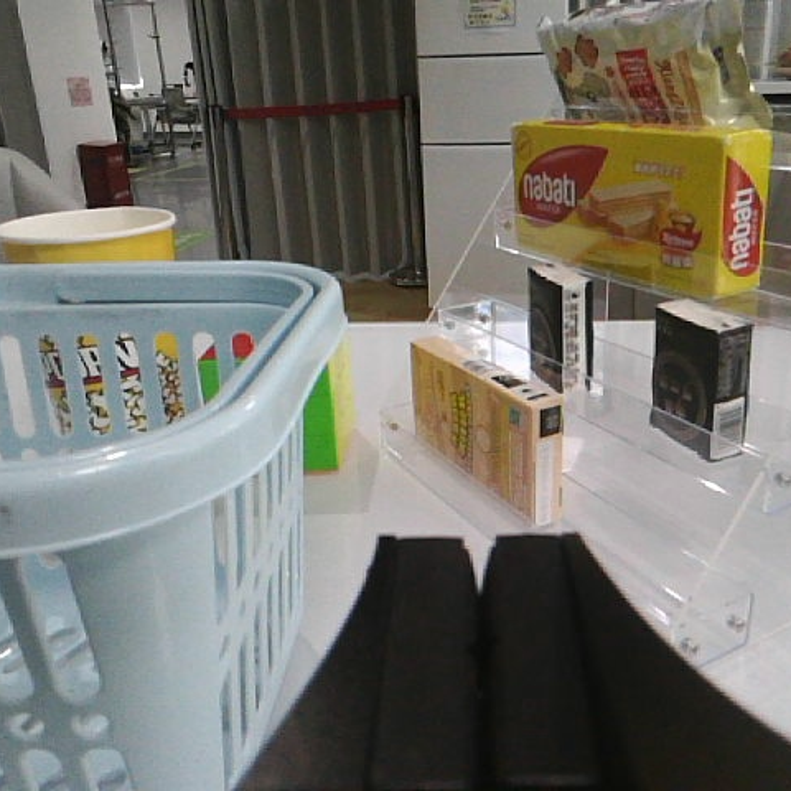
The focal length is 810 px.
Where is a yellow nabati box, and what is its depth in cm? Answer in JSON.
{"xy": [658, 206], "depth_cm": 47.2}
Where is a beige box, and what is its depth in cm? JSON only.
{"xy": [493, 421], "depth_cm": 50.7}
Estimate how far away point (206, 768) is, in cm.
27.2
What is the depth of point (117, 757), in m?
0.251
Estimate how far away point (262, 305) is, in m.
0.385
